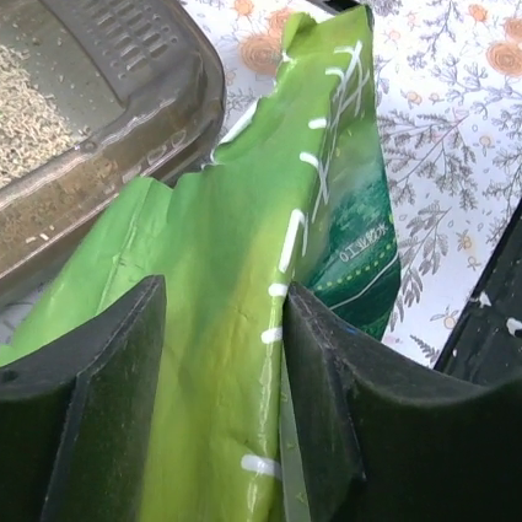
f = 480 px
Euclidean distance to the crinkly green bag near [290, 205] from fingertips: 1.3 inches
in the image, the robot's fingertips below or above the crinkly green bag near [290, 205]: below
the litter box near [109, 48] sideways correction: 2.8 inches left
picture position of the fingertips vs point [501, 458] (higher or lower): higher
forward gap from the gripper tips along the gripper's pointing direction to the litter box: 7.6 inches
